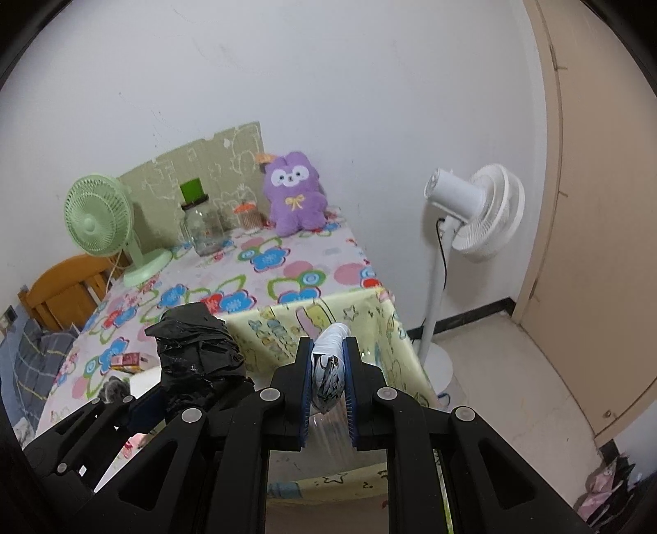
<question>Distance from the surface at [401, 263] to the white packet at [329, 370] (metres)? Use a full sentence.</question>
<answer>The segment joining the white packet at [329, 370] and the surface at [401, 263] has a length of 0.805 m.</answer>
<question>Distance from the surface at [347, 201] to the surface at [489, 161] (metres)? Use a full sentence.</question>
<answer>The segment joining the surface at [489, 161] and the surface at [347, 201] has a length of 0.539 m.</answer>
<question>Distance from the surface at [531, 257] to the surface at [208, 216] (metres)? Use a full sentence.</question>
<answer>The segment joining the surface at [208, 216] and the surface at [531, 257] has a length of 1.275 m.</answer>
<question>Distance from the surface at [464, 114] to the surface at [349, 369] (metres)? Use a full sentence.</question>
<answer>The segment joining the surface at [349, 369] and the surface at [464, 114] has a length of 0.851 m.</answer>
